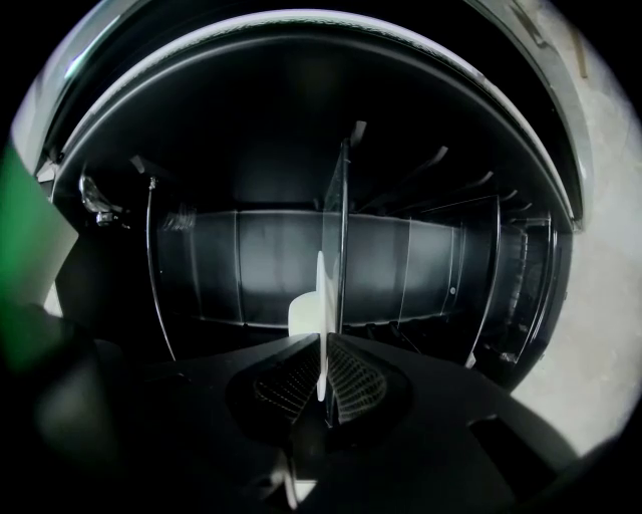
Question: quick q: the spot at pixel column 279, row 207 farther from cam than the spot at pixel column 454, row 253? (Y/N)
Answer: N.

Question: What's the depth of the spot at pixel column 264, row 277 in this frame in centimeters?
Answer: 33.5cm.

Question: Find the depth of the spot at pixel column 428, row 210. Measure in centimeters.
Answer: 27.8cm.

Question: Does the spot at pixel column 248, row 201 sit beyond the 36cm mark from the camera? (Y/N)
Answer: N.

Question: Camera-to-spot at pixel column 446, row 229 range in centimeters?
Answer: 35.5cm.

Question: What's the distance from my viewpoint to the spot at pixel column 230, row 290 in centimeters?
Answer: 33.4cm.

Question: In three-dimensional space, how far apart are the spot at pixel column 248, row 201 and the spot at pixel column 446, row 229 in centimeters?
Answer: 50.5cm.

